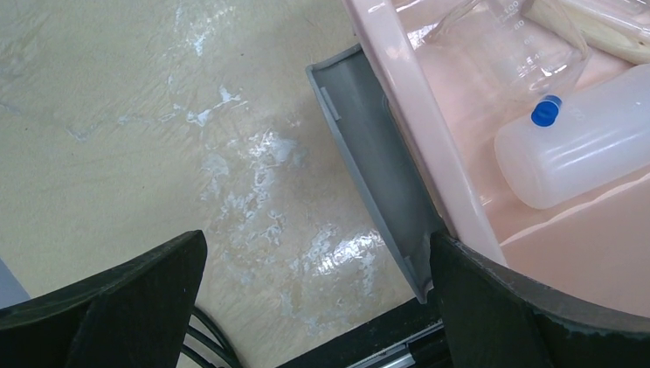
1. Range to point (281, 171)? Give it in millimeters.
274
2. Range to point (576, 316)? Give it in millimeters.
68
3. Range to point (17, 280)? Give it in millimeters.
294
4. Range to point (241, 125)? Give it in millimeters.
268
